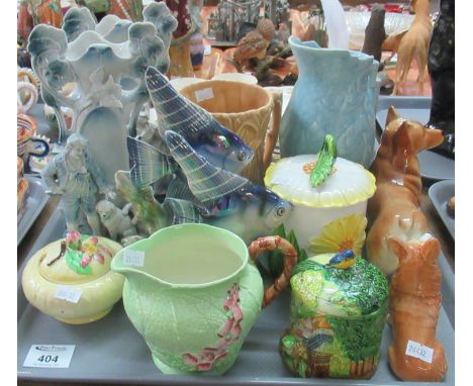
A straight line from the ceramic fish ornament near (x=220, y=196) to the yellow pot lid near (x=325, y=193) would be 11 cm long.
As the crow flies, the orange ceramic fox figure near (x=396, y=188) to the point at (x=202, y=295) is 31 cm.
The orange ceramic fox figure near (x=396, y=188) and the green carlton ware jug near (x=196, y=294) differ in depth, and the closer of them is the green carlton ware jug.
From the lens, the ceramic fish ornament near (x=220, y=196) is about 84 cm away.
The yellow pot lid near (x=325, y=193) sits 85 cm from the camera.
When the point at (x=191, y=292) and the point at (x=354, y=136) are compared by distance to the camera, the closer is the point at (x=191, y=292).
